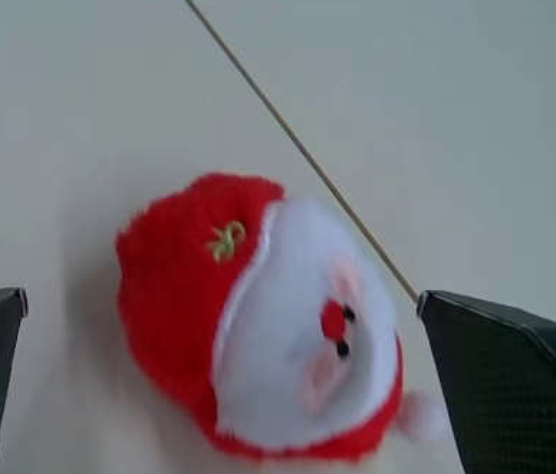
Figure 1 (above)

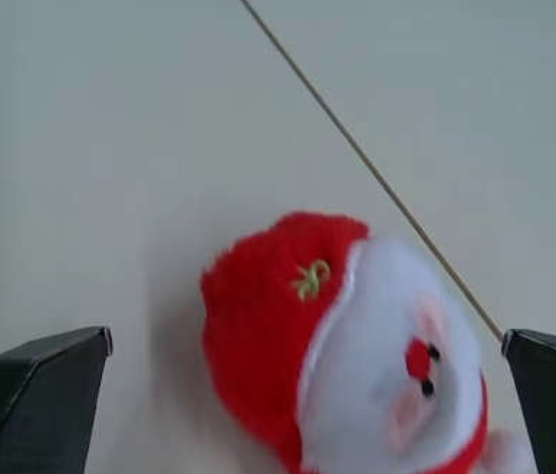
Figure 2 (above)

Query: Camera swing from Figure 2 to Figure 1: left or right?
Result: right
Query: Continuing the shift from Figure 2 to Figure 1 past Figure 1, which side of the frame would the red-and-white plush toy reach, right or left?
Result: left
